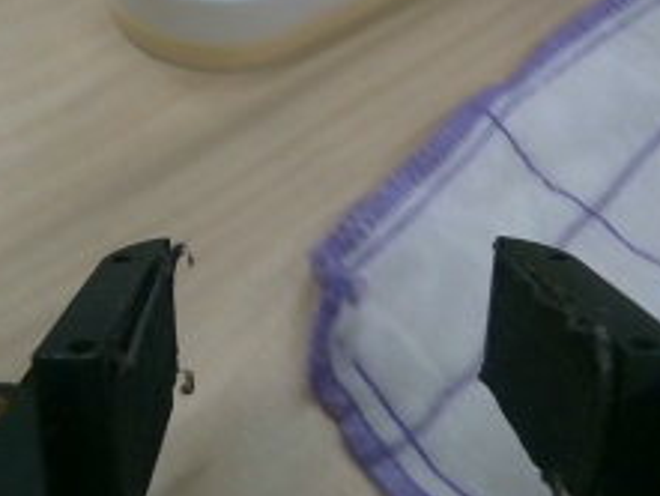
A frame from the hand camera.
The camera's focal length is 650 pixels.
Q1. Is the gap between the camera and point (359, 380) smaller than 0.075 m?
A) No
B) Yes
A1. A

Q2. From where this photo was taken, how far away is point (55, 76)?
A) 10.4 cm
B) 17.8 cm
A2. B

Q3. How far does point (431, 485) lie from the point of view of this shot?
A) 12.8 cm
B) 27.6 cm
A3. A

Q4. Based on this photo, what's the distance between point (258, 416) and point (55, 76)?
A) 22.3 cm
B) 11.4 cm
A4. B

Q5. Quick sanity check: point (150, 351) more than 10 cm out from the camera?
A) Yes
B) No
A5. B

